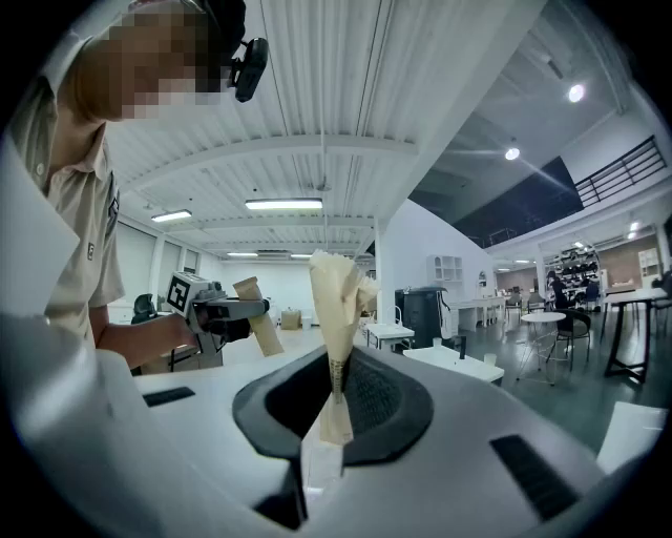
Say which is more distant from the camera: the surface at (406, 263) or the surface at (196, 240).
the surface at (196, 240)
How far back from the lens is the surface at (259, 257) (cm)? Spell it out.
five hundred ninety-one centimetres
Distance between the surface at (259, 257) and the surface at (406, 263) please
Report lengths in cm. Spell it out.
five hundred twenty-nine centimetres
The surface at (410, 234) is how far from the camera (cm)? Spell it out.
three hundred seventy-nine centimetres
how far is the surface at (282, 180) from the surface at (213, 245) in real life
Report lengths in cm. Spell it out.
four hundred forty-eight centimetres
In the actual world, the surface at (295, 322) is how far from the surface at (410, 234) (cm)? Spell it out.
four hundred fifty-nine centimetres
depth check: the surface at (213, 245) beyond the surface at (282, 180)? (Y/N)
Y
